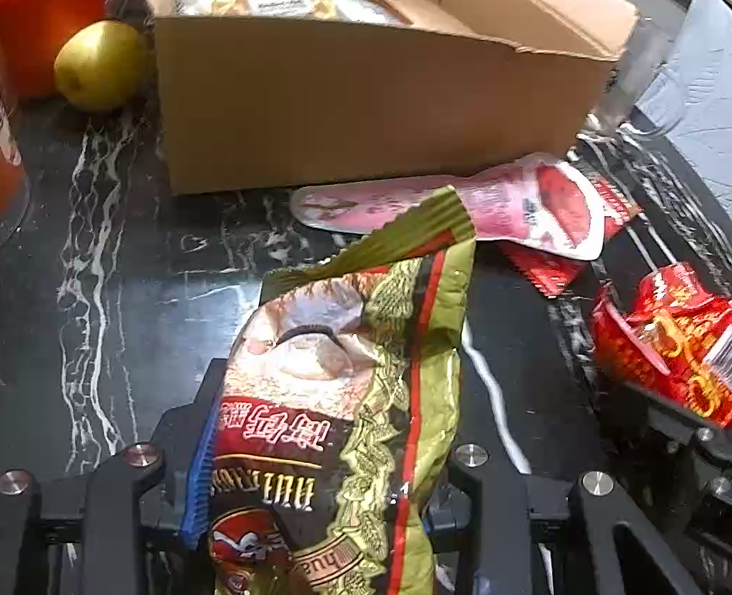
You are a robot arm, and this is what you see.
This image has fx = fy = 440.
Prompt: For this image, determine the depth of the green-brown snack bag at x=361, y=418.
1. 25 mm
2. 14 mm
3. 84 mm
4. 46 mm
Response: 3.

Prompt: Straight-line distance, pixel x=221, y=33 to the open cardboard box at x=375, y=111?
1. 36 mm
2. 146 mm
3. 73 mm
4. 18 mm
Response: 3.

Prompt: Who's farther from the camera here, the open cardboard box at x=375, y=111 or pixel x=51, y=524?
1. pixel x=51, y=524
2. the open cardboard box at x=375, y=111
Response: 2.

Prompt: What depth would a depth sensor at the camera report for pixel x=284, y=187?
1. 199 mm
2. 365 mm
3. 671 mm
Response: 1.

